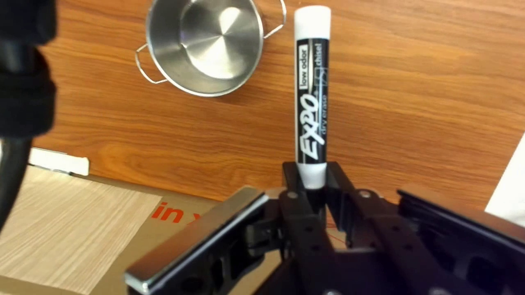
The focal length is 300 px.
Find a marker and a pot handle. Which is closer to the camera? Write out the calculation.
Marker: at (312, 15), depth ~ 14.2 cm
Pot handle: at (137, 51), depth ~ 32.1 cm
Compare the depths: 14.2 < 32.1
Answer: marker
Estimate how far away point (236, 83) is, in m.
0.280
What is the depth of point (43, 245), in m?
0.288
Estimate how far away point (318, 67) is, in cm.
14.7
